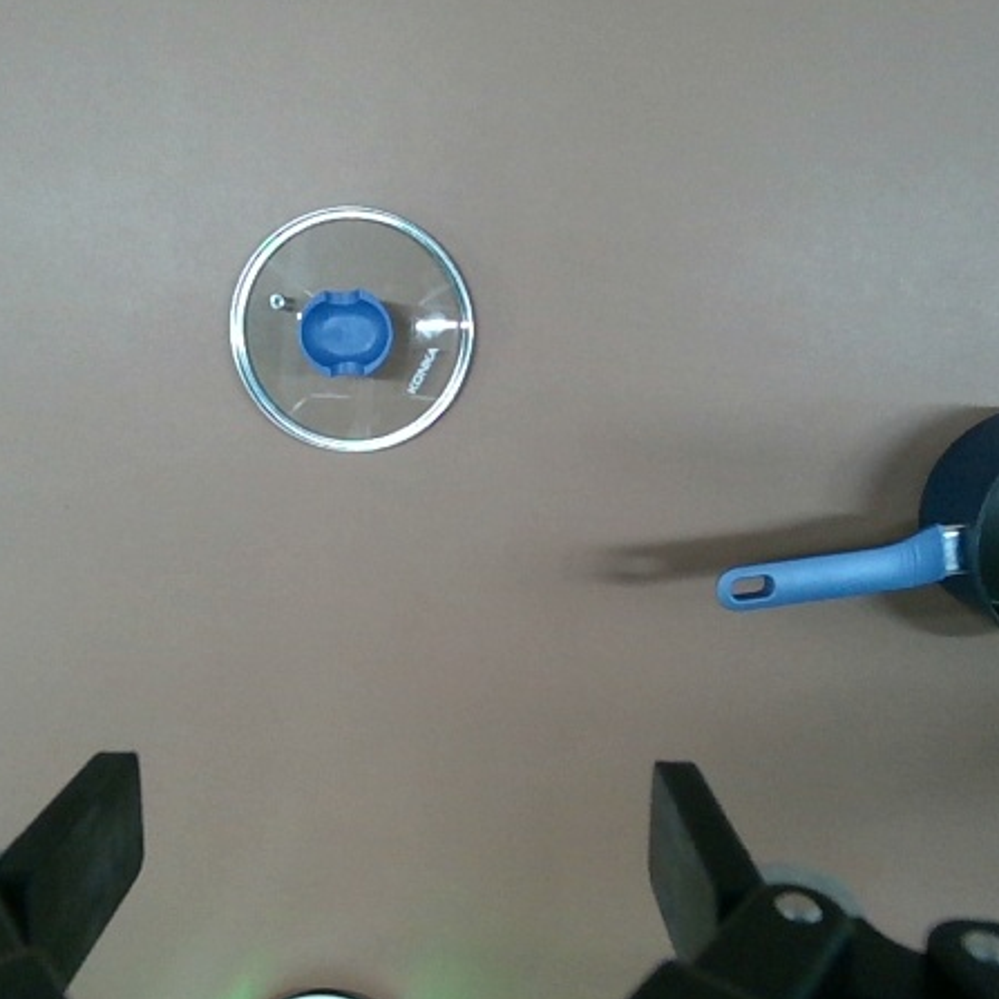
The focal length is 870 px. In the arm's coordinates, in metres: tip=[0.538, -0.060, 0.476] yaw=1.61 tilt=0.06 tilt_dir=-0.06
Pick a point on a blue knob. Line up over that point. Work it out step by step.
Blue knob: at (347, 334)
Spot straight below the gripper: (441, 473)
Offset right in the image: about -0.059 m
Offset up in the image: about 0.101 m
Image right, in the arm's axes = (cos(yaw), sin(yaw)) = (cos(1.61), sin(1.61)) = (-0.039, 0.999)
Image up, in the arm's axes = (-sin(yaw), cos(yaw)) = (-0.999, -0.039)
Move = offset right * image right + offset up * image up = -0.059 * (-0.039, 0.999) + 0.101 * (-0.999, -0.039) = (-0.099, -0.063) m
Goal = tip + move = (0.538, -0.060) + (-0.099, -0.063) = (0.439, -0.123) m
Distance to move = sqrt((-0.099)^2 + (-0.063)^2) = 0.117 m
Already lined up (within 0.02 m)? 0.117 >= 0.02, so no
